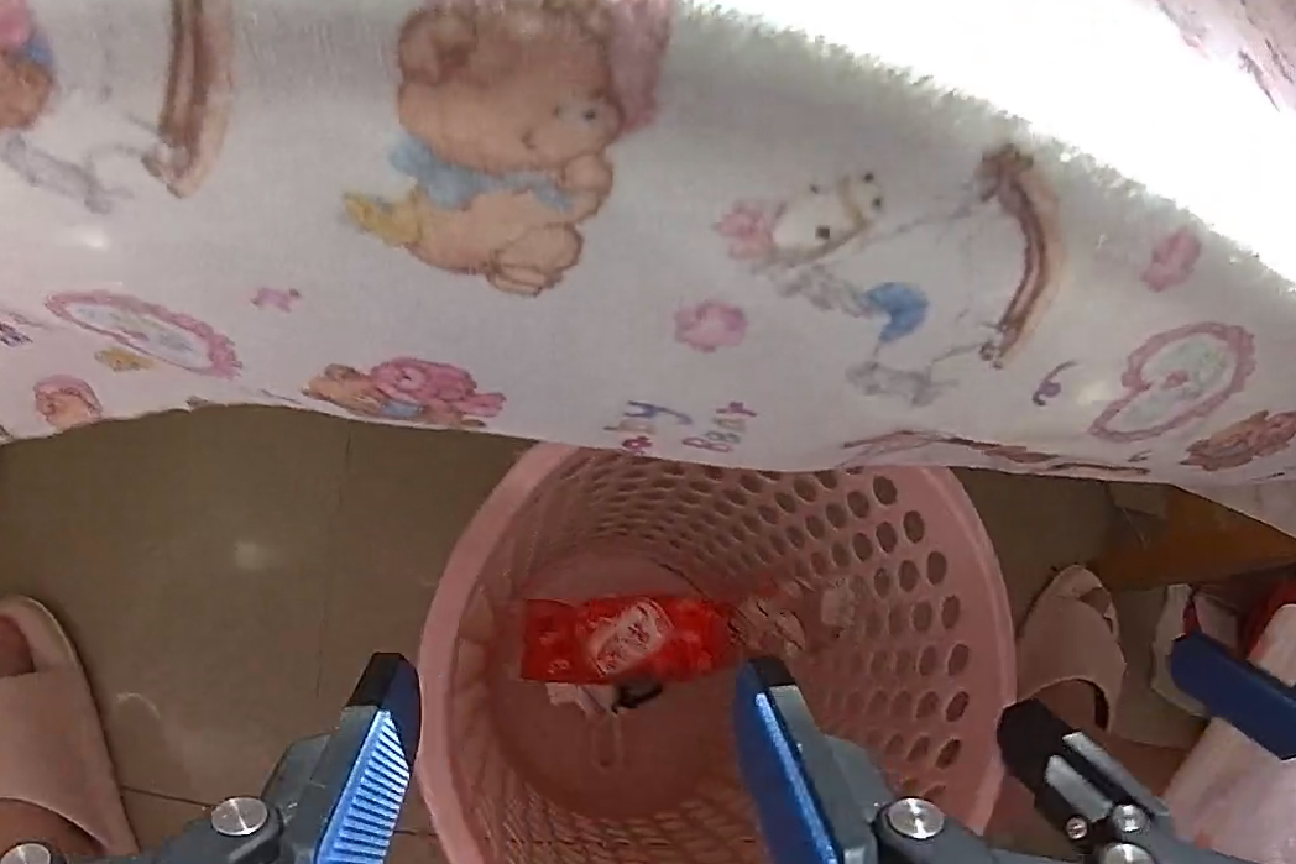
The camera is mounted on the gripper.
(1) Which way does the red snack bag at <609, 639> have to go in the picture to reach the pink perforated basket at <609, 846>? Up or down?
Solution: down
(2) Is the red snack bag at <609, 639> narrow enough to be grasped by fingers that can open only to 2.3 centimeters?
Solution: No.
